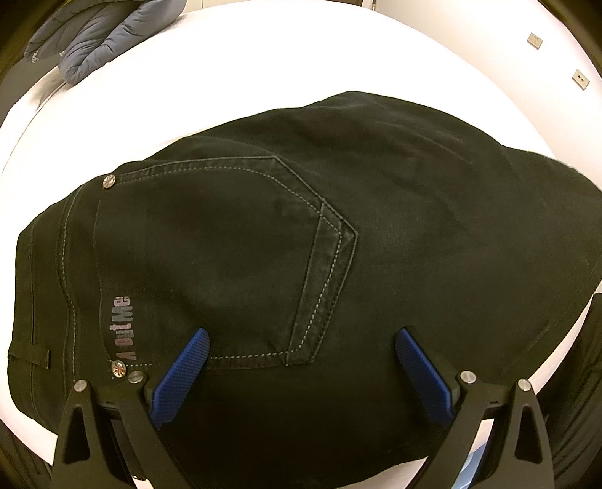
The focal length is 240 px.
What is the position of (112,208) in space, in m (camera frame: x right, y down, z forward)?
(-0.230, -0.048, 0.218)

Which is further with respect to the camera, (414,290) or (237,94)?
(237,94)

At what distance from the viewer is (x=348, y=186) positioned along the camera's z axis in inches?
10.31

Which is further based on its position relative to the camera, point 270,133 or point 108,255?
point 270,133

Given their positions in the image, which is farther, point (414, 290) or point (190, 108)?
point (190, 108)

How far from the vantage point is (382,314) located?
8.39 inches

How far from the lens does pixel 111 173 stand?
0.237 m

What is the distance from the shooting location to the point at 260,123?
28.2cm

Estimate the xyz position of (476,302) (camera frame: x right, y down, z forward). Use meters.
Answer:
(0.213, 0.068, 0.221)

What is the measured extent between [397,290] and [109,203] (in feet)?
1.151

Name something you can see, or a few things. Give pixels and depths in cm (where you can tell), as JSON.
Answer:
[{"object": "seat pocket", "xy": [226, 256], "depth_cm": 22.2}, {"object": "white bed", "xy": [302, 54]}]

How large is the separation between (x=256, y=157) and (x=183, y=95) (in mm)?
250

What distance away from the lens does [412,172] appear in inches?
11.19

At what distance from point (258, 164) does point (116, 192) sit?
0.622 ft

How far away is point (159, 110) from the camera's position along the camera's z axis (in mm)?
308

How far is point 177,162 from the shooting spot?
248 millimetres

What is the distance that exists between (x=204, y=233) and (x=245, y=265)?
0.055 metres

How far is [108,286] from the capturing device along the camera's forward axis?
193 mm
